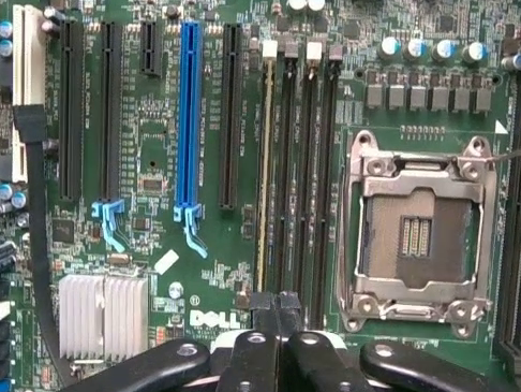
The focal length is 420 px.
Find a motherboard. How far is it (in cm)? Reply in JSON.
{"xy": [283, 115], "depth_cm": 21.0}
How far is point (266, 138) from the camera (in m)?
0.18
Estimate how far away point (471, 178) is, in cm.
20.4
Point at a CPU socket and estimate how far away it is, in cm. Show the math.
Position in the image: (416, 212)
Endpoints: (411, 320), (420, 153)
Size in the image = √((420 - 411)² + (320 - 153)²) = 167 px
True size ≈ 8.4 cm
Depth = focal length × true size / size in the image = 420 × 8.4 / 167 = 21.1 cm
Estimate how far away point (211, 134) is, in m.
0.22
